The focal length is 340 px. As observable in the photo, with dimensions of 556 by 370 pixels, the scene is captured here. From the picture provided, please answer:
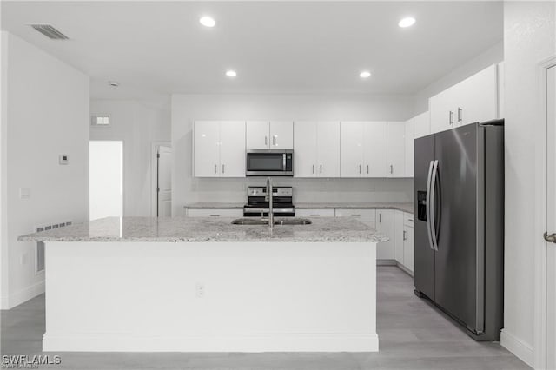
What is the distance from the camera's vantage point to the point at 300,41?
341 centimetres

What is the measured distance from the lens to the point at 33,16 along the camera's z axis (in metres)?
2.93

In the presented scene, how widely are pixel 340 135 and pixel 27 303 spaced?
4419mm

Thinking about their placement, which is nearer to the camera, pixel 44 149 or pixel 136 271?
pixel 136 271

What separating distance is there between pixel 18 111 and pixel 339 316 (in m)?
3.66

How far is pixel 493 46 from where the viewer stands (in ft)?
11.8

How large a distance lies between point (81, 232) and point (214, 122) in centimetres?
309

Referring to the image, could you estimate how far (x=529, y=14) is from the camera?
2.33m

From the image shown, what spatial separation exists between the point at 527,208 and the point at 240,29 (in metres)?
2.76

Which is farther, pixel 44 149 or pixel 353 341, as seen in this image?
pixel 44 149

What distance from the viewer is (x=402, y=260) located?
4.70 meters

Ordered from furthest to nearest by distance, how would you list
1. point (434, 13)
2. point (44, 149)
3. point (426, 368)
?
point (44, 149) > point (434, 13) > point (426, 368)

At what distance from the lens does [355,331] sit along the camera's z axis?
250 centimetres

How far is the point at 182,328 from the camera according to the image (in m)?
2.50

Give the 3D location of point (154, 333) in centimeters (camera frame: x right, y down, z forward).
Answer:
(-91, 110, 250)

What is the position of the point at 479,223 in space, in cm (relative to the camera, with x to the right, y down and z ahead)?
(154, 30, 260)

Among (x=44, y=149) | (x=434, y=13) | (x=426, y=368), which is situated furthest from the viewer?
(x=44, y=149)

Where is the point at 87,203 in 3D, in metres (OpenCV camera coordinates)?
(-2.61, 0.26, 4.64)

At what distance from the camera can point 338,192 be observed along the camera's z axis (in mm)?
5680

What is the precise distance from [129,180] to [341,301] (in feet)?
17.2

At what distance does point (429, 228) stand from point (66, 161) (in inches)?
166

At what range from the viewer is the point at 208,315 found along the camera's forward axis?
2.50 meters

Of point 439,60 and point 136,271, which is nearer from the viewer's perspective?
point 136,271
